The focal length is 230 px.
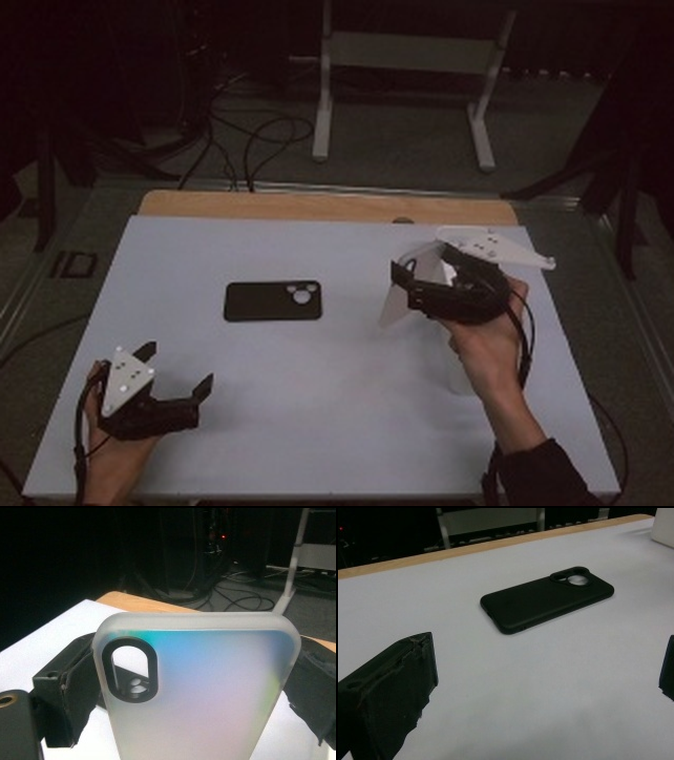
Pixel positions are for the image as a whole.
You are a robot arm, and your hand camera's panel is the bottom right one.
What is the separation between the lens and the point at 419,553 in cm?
160.8

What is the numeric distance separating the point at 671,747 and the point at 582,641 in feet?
0.371

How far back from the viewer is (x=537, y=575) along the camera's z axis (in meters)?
0.336

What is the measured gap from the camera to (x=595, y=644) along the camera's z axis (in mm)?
224

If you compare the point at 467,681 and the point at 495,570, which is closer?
the point at 467,681

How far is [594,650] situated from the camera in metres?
0.217

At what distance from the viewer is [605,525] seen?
1.853 ft

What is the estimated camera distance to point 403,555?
167.2 cm

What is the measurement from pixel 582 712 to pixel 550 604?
0.131 m

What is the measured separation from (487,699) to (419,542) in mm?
1610

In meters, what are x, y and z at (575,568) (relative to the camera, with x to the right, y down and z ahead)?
(0.101, -0.095, 0.320)

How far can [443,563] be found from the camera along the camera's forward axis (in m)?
0.385

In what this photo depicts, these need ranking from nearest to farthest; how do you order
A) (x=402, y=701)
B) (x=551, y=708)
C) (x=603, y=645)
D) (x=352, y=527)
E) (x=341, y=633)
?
(x=402, y=701) < (x=551, y=708) < (x=603, y=645) < (x=341, y=633) < (x=352, y=527)

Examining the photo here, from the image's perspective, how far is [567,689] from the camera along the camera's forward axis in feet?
0.614

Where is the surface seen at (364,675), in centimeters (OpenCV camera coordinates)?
(-3.8, 1.1, 6.5)

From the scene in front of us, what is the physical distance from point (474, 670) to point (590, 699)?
0.104 m

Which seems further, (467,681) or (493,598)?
(493,598)

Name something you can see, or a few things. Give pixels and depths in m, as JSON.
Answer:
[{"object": "black phone case", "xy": [546, 598], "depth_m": 0.272}]
